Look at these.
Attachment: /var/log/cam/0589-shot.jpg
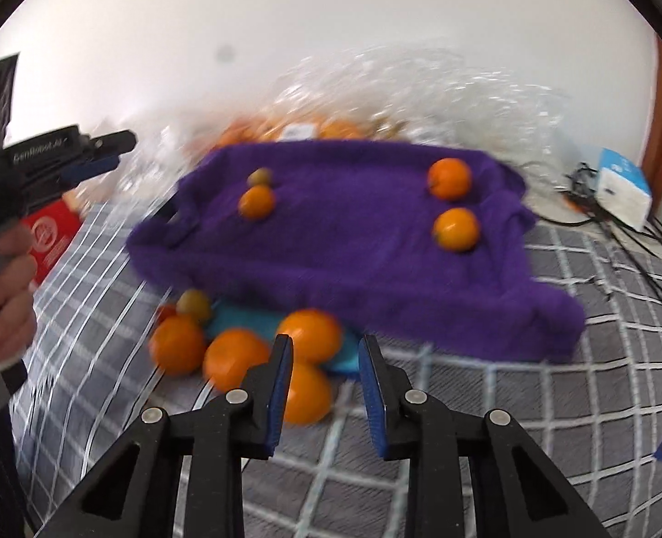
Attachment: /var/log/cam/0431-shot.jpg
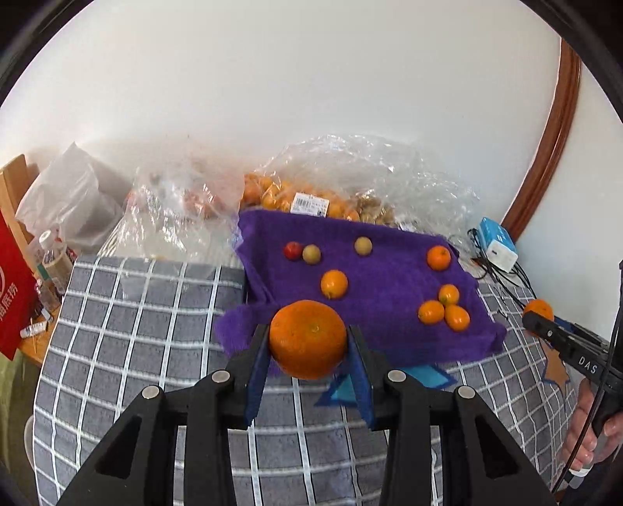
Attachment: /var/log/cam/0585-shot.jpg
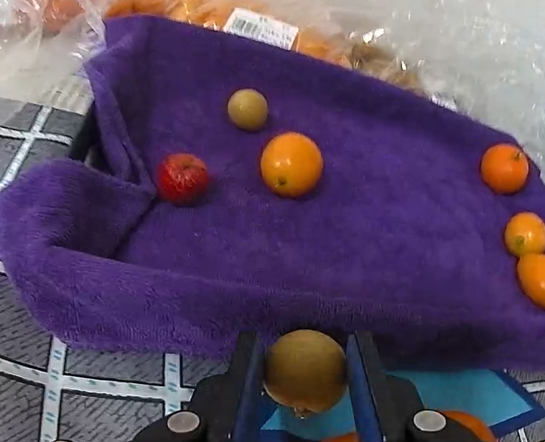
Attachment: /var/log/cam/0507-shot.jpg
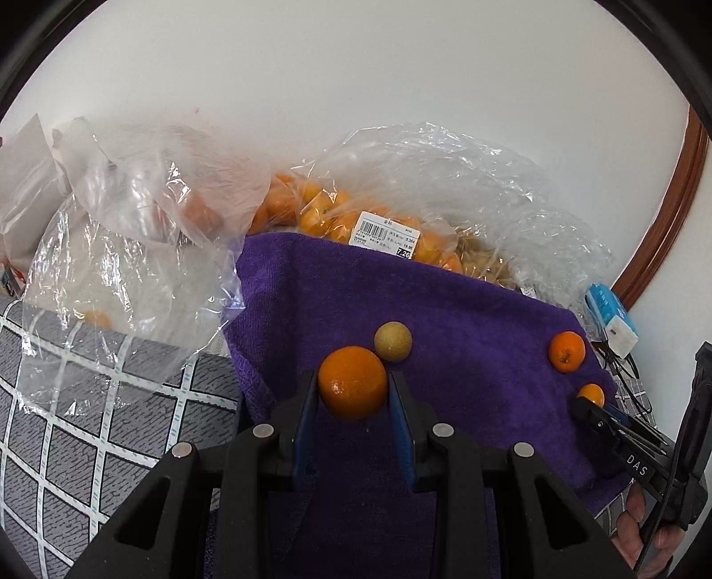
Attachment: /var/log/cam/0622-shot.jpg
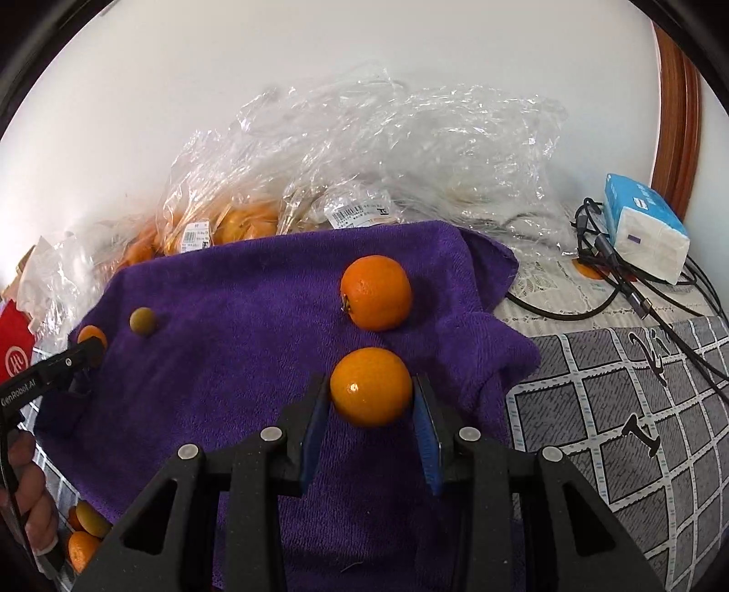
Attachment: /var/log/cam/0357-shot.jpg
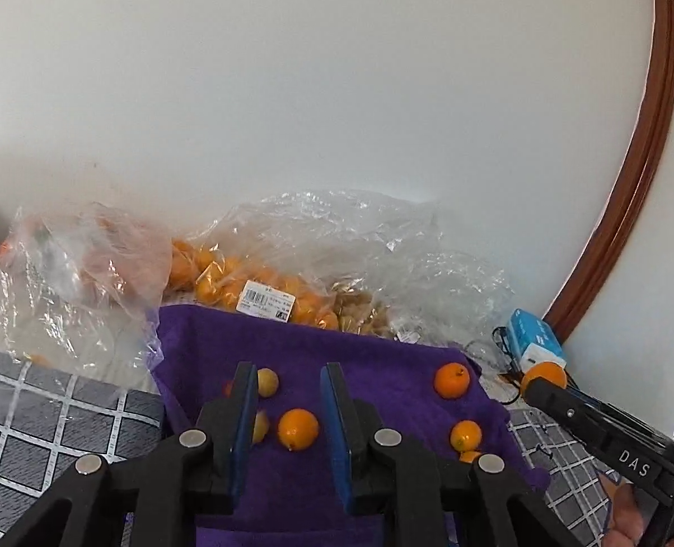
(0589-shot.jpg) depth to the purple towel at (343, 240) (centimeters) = 23
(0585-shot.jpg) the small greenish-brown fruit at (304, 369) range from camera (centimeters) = 11
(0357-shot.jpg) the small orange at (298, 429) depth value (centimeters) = 23
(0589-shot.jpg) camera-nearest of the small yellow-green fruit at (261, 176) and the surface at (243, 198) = surface at (243, 198)
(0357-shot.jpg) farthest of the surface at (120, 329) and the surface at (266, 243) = surface at (266, 243)
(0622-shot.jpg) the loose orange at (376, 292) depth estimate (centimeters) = 14
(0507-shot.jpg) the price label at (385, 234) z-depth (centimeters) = 24
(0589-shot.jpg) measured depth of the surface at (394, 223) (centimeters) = 24
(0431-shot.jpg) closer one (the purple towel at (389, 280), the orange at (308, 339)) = orange
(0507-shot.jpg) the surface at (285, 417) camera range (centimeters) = 8
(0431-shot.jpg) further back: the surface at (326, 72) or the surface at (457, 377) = surface at (326, 72)
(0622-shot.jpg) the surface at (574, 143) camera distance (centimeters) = 23
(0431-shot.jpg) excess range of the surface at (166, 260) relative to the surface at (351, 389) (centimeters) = 5
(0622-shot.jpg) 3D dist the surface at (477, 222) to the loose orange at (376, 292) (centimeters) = 14
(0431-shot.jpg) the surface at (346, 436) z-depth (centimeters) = 17
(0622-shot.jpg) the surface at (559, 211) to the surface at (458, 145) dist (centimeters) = 12
